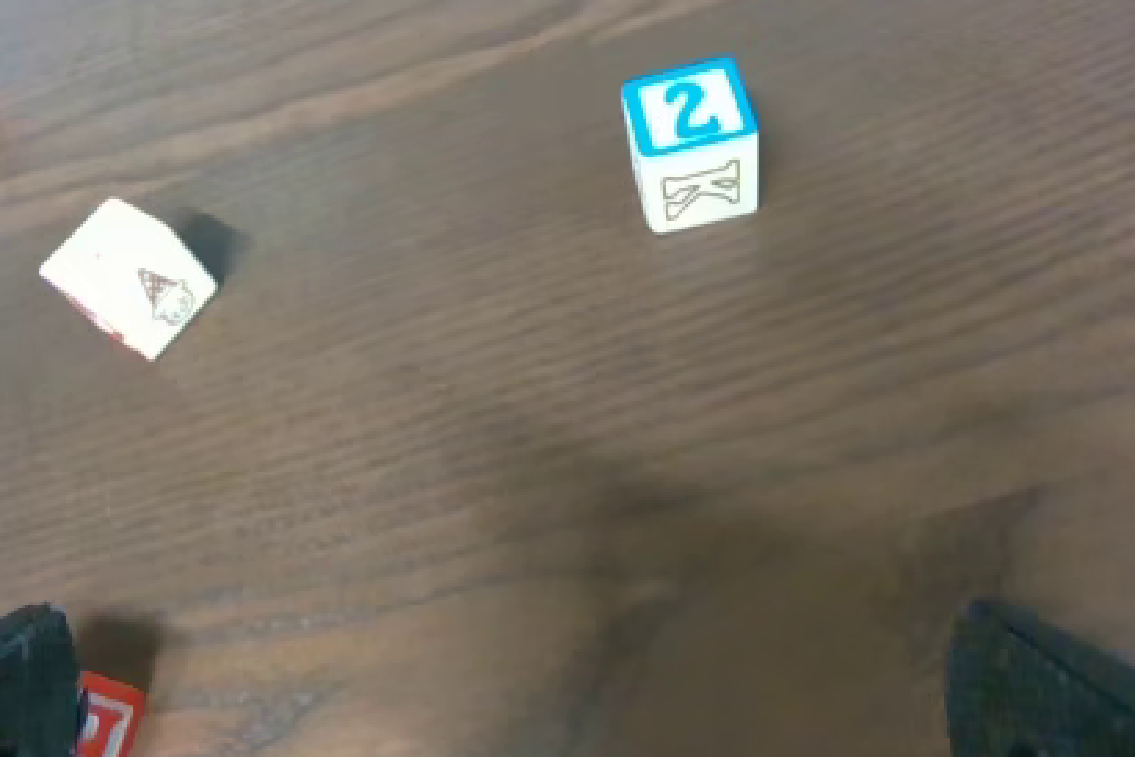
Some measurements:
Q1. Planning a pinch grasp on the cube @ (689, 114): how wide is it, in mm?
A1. 30 millimetres.

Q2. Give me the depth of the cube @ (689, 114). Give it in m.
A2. 0.224 metres.

